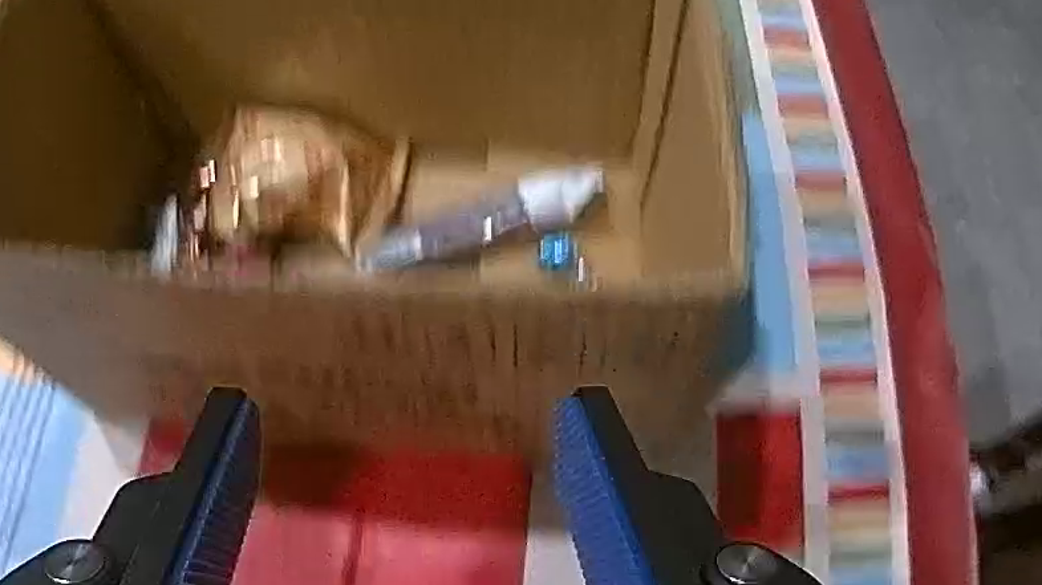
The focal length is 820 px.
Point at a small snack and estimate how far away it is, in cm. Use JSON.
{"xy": [546, 198], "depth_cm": 32.2}
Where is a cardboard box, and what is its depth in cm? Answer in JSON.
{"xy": [517, 31], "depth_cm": 30.6}
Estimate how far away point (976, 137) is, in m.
1.201
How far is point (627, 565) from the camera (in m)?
0.083
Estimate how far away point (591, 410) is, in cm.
11.2
